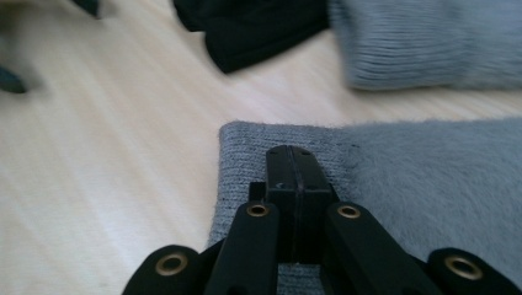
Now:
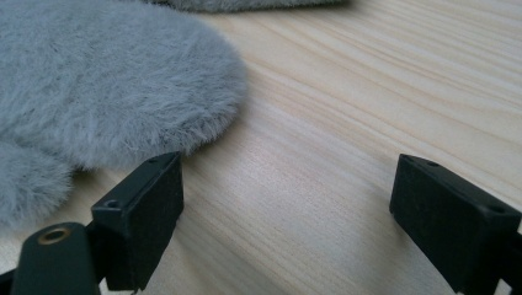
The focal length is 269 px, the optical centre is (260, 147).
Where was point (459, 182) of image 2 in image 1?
on the gripper
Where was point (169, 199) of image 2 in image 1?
on the gripper
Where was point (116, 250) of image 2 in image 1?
on the gripper
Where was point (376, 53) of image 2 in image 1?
out of view
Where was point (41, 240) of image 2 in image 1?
on the gripper
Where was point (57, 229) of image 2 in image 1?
on the gripper
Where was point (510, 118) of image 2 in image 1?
out of view
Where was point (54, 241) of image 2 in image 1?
on the gripper
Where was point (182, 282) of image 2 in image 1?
out of view
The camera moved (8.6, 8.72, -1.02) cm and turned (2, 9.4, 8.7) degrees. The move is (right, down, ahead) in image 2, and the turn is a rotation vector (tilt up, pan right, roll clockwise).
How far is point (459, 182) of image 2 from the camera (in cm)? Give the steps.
In image 1: it moves with the camera, so can't triangulate
Depth ≈ 6.9 cm
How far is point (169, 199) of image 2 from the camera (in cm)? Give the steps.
In image 1: it moves with the camera, so can't triangulate
Depth ≈ 7.8 cm
